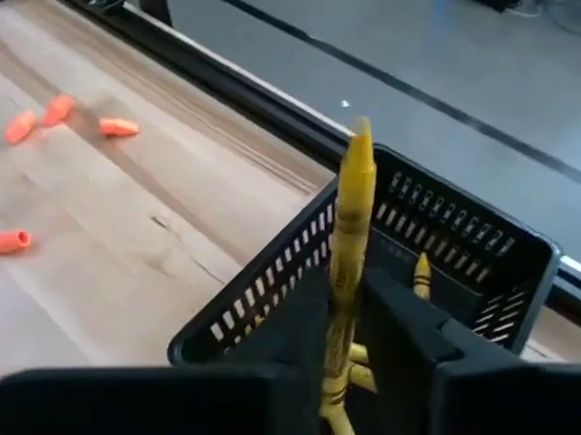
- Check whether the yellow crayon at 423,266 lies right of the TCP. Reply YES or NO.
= YES
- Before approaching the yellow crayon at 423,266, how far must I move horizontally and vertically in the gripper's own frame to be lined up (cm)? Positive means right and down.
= [5.5, 5.3]
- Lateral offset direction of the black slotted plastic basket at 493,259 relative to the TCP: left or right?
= right
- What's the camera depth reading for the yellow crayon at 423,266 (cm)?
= 23.3
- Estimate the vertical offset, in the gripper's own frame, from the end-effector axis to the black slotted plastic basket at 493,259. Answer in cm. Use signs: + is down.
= 4.0
